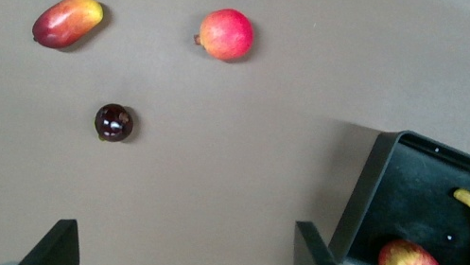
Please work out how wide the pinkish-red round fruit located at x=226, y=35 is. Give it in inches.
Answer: approx. 3.1 inches
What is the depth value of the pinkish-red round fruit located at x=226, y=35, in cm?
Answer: approx. 51.8 centimeters
